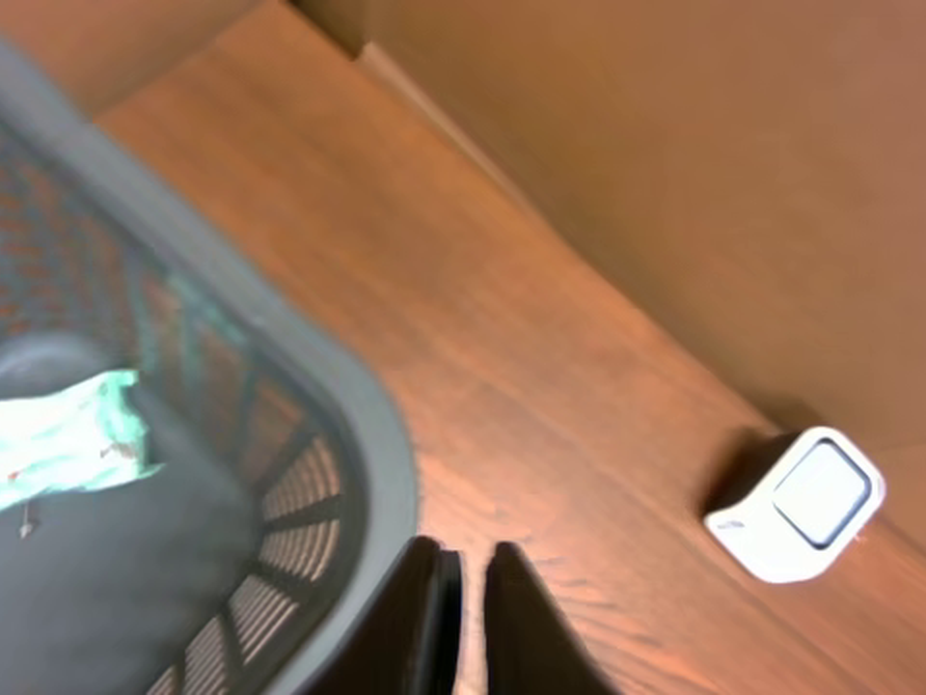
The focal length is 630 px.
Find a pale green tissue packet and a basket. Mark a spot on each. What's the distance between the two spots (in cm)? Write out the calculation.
Pale green tissue packet: pixel (24, 446), depth ≈ 39.1 cm
Basket: pixel (41, 277), depth ≈ 37.2 cm
Offset in the image plane ≈ 10.8 cm
Depth offset = 39.1 − 37.2 = 1.9 cm
Total distance = √(offset in the image plane² + depth offset²) = √(10.8² + 1.9²) = 11.0 cm
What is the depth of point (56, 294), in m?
0.39
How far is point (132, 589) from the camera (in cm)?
40.7
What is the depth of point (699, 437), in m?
0.62
